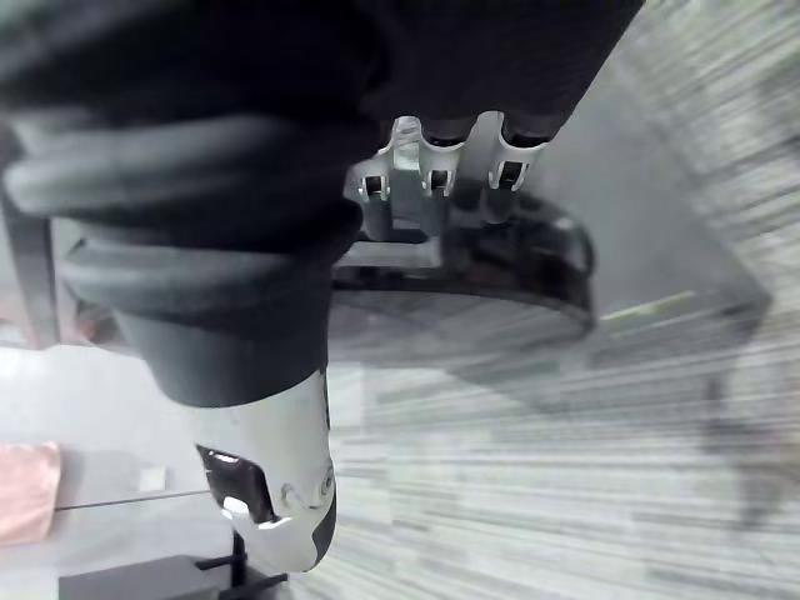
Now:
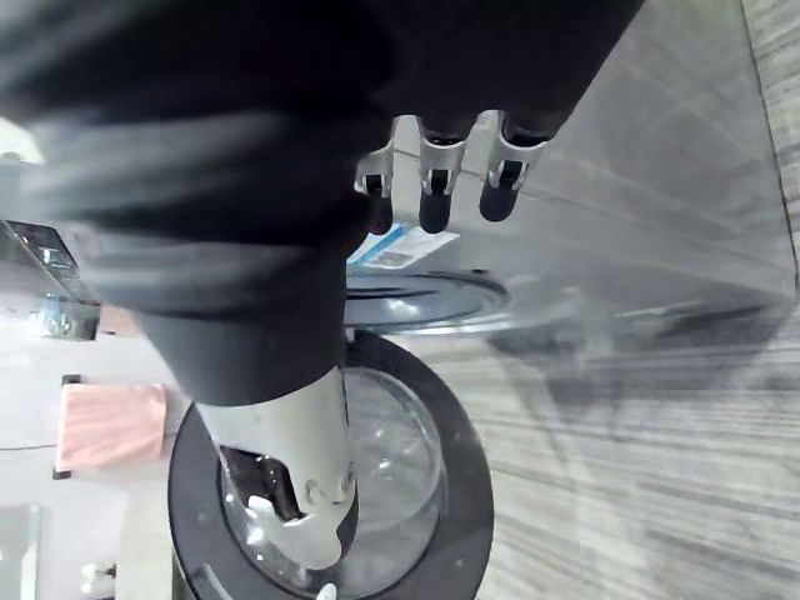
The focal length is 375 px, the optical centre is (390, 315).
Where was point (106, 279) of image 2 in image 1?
on the gripper
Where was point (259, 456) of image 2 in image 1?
on the gripper
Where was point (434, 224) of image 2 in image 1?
on the gripper
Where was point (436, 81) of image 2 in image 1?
on the gripper
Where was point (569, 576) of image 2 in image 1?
out of view
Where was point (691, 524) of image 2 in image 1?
[700, 555]
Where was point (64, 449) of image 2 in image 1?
out of view
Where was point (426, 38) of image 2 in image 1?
on the gripper
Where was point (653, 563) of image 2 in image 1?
out of view
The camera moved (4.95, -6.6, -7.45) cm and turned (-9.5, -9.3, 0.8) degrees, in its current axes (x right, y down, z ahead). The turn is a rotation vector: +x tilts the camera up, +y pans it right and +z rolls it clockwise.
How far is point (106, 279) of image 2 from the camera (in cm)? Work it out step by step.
Match in image 1: it moves with the camera, so can't triangulate
Depth by eye ≈ 6.1 cm
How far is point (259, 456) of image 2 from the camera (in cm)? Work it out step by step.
Match in image 1: it moves with the camera, so can't triangulate
Depth by eye ≈ 8.6 cm
